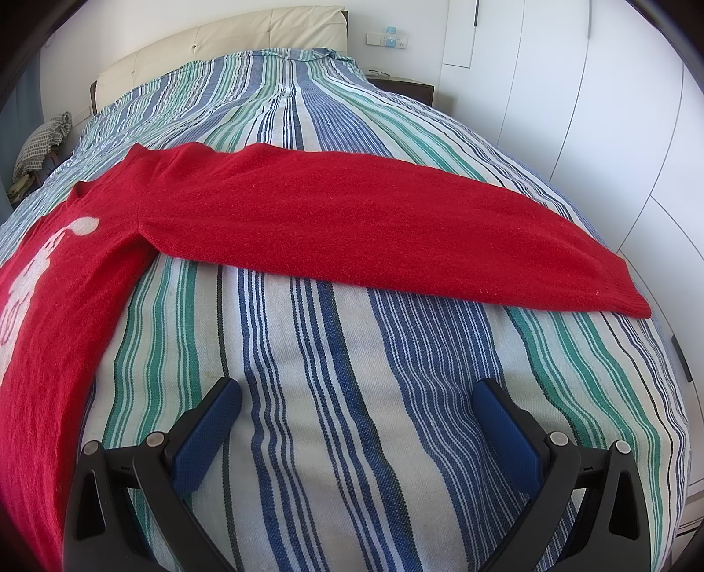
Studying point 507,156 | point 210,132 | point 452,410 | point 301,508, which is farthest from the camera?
point 210,132

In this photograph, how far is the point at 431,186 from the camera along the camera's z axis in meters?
0.16

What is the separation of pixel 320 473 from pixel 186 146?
0.32 meters

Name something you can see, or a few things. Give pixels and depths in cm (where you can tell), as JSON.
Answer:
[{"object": "cuff", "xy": [624, 299]}, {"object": "nightstand", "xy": [405, 88], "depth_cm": 107.8}, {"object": "cream headboard", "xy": [229, 39]}]

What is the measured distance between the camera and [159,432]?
60 mm

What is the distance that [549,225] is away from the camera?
14.6 cm

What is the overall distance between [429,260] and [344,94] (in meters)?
0.49

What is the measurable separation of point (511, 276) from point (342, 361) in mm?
92

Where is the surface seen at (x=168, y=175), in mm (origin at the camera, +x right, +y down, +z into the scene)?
(-171, -118, 184)

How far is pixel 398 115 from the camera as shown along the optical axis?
0.28 m

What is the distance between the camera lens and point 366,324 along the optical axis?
0.11m

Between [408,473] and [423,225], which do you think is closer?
[408,473]

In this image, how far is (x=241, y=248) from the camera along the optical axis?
12.7 centimetres

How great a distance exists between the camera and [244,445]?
79mm

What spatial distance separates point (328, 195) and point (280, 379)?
110mm

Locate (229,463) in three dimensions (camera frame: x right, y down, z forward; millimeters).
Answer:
(-43, 54, 73)

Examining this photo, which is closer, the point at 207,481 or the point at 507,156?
the point at 207,481

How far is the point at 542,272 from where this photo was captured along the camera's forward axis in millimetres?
122
